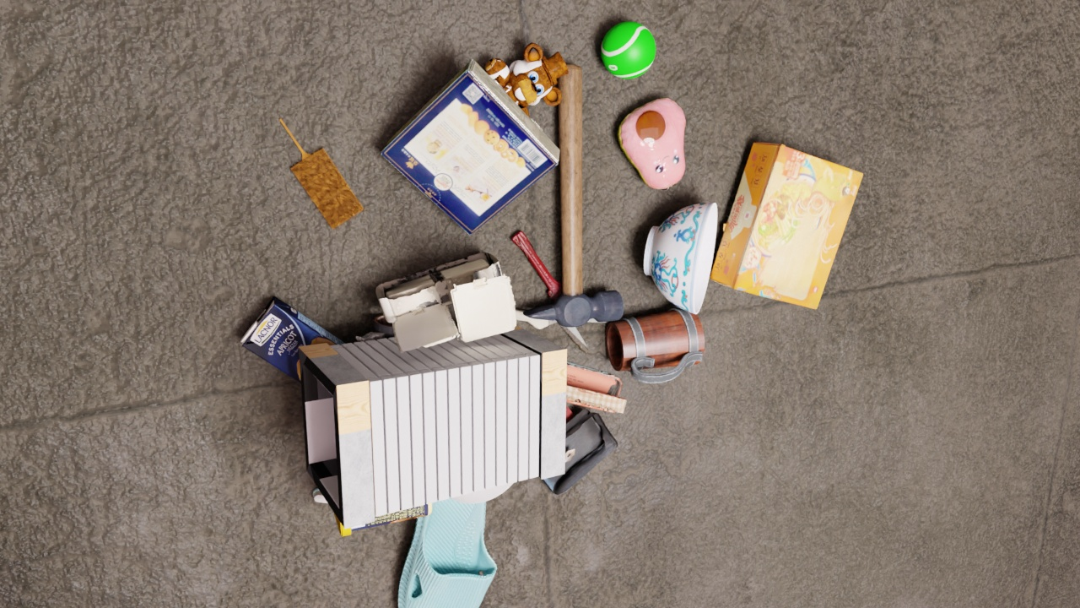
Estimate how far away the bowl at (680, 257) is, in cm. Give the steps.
Edge pixels: (714, 202), (693, 313)
Actual size across the view ≈ 14.7 cm
Apparent size = √((714 - 693)² + (313 - 202)²) = 113 px
Focal length ≈ 770 px
Depth = focal length × actual size / apparent size = 770 × 14.7 / 113 = 100.2 cm
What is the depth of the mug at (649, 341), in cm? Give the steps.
Edge pixels: (605, 343), (705, 343)
Actual size across the view ≈ 13.1 cm
Apparent size = 705 - 605 = 100 px
Depth = focal length × actual size / apparent size = 770 × 13.1 / 100 = 100.9 cm
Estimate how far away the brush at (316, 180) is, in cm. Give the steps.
Edge pixels: (279, 118), (349, 219)
Actual size across the view ≈ 13.7 cm
Apparent size = √((349 - 279)² + (219 - 118)²) = 123 px
Depth = focal length × actual size / apparent size = 770 × 13.7 / 123 = 85.8 cm
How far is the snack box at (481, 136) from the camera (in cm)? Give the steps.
Edge pixels: (426, 105), (517, 197)
Actual size across the view ≈ 14.7 cm
Apparent size = √((517 - 426)² + (197 - 105)²) = 129 px
Depth = focal length × actual size / apparent size = 770 × 14.7 / 129 = 87.7 cm
